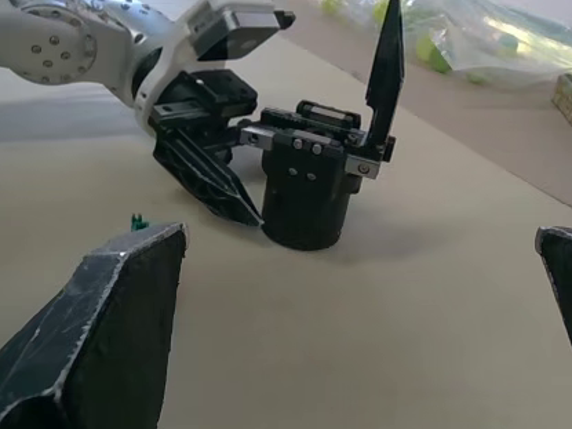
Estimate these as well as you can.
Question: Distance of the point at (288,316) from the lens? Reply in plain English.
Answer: 25.5 centimeters.

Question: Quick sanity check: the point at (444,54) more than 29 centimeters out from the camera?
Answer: Yes.

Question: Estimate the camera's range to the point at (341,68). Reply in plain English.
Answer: Depth: 57.9 centimeters.

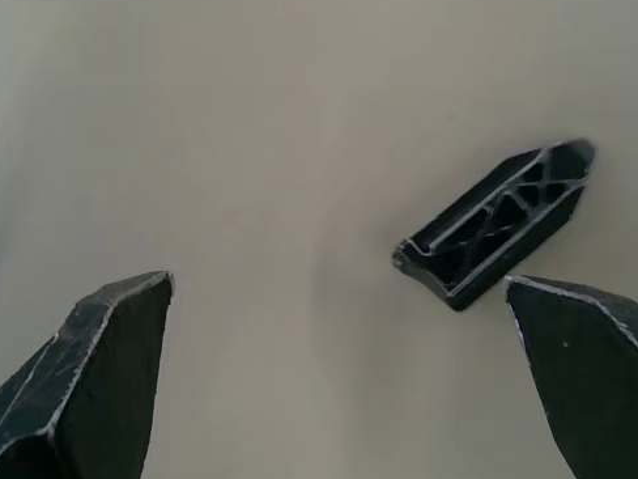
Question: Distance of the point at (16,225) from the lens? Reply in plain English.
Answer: 20.9 centimeters.

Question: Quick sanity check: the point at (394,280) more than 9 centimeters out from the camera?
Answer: Yes.

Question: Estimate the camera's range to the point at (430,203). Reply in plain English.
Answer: Depth: 17.6 centimeters.

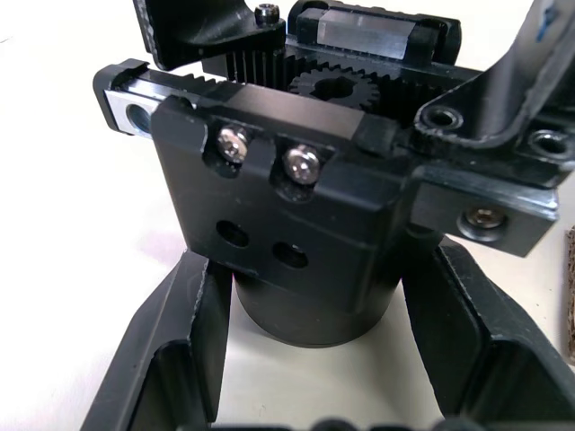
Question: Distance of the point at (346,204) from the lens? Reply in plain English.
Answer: 4.6 centimeters.

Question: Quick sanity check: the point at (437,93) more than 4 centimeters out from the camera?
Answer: Yes.

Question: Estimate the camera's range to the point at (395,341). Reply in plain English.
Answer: Depth: 9.4 centimeters.

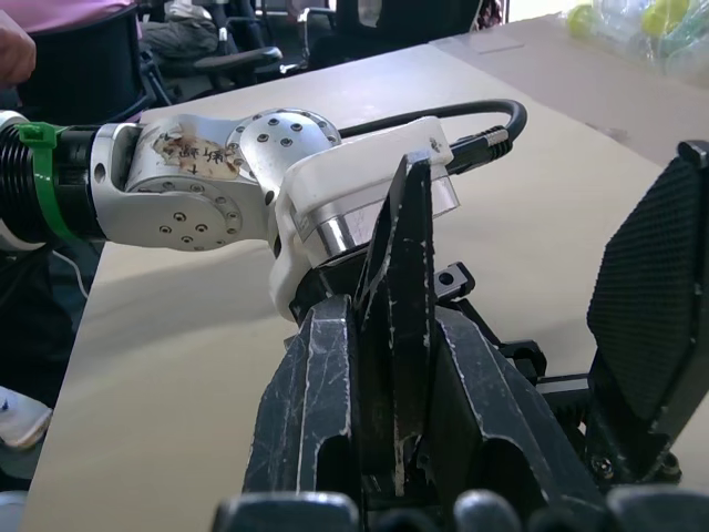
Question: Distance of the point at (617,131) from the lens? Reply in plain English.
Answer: 33.3 centimeters.

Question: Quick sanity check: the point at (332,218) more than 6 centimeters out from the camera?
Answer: Yes.

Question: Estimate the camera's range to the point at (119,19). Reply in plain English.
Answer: Depth: 122.2 centimeters.

